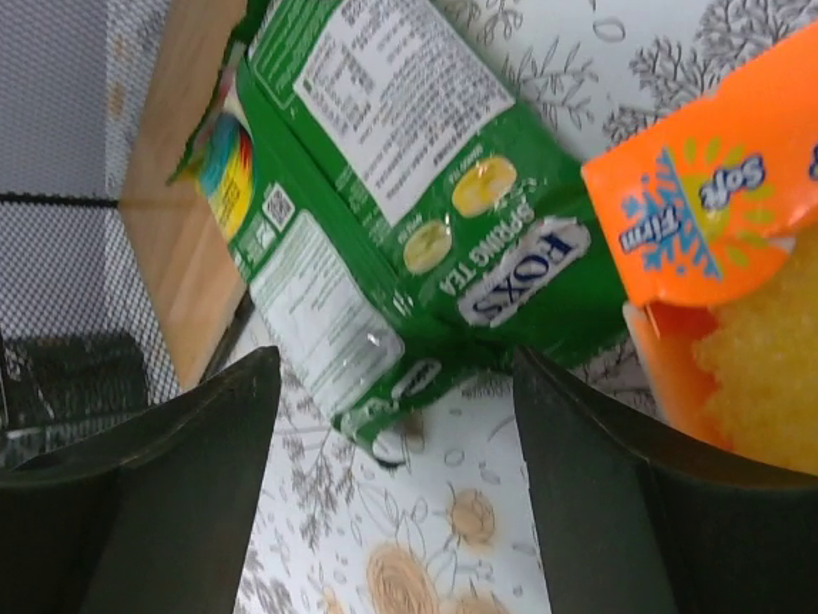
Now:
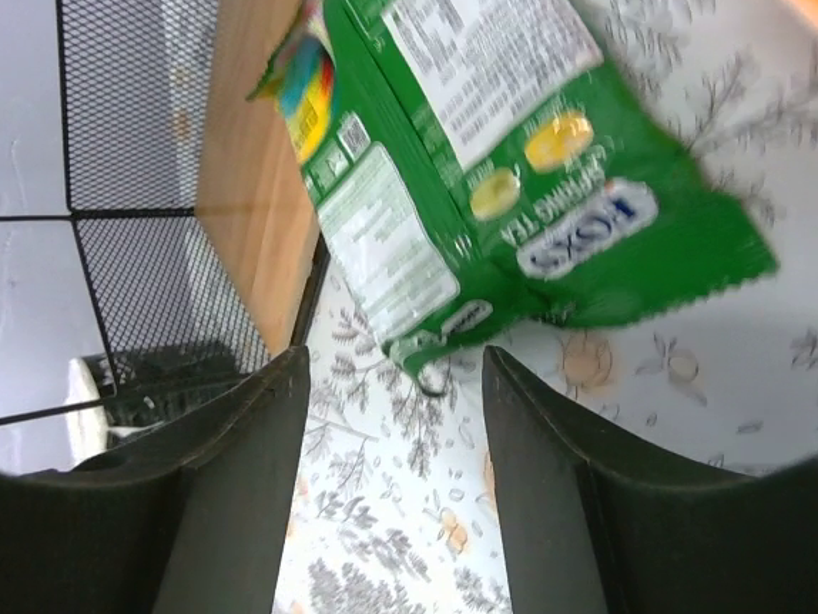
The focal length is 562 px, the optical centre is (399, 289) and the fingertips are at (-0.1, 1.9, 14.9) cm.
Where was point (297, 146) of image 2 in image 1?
[221, 222]
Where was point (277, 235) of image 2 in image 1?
[201, 276]
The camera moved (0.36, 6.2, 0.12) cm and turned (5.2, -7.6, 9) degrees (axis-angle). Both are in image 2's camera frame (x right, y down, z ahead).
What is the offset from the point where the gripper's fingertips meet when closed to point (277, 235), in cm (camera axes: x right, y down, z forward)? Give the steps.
Match in image 1: (201, 276)
Lens distortion: small
Corrected for the turn = (201, 276) rotated by (-5.2, 7.6, -9) degrees = (285, 351)
Disparity in y = 351 - 235 = 116 px
Pixels from centre = 351 - 289 = 62 px
Depth = (focal length * move down - pixels from centre * move ahead) / disparity = (562 * 6.2 - 62 * 0.12) / 116 = (3484.4 - 7.44) / 116 = 3476.96 / 116 = 30.0 cm
Right of the camera = (x - centre x) * depth / focal length = (277 - 399) * 30.0 / 562 = -6.5 cm
Down from the camera = (y - centre y) * depth / focal length = (235 - 289) * 30.0 / 562 = -2.9 cm
Offset = (right, down, depth) - fingertips = (-6.5, -2.9, 30.0) - (-0.1, 1.9, 14.9) = (-6.4, -4.8, 15.1) cm
Between the fingers? no
